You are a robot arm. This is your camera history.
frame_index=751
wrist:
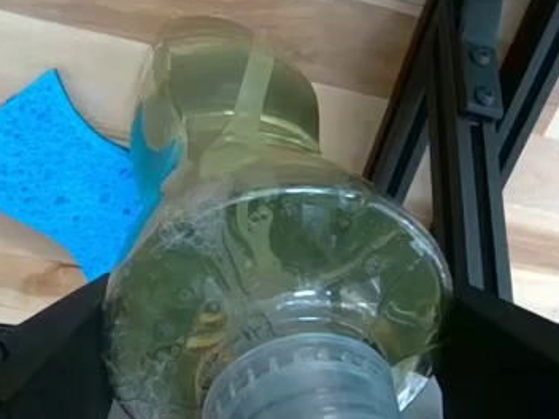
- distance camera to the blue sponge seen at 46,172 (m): 0.251
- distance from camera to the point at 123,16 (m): 0.235
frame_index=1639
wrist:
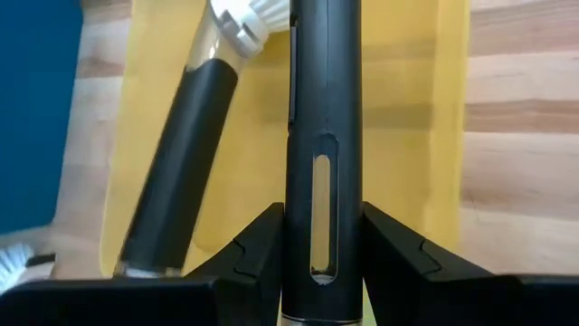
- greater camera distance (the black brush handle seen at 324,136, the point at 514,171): point at 514,171
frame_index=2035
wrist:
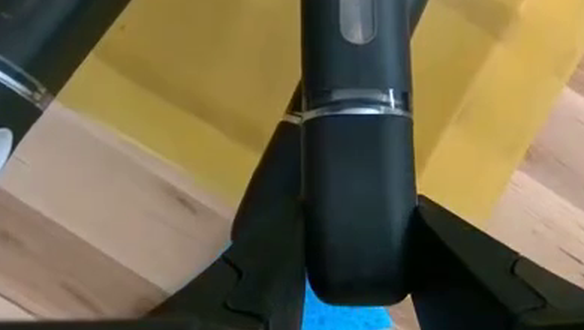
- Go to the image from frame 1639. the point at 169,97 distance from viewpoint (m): 0.254
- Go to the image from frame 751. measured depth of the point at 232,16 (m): 0.245
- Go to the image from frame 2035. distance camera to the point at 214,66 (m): 0.218
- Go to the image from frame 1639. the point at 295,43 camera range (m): 0.104
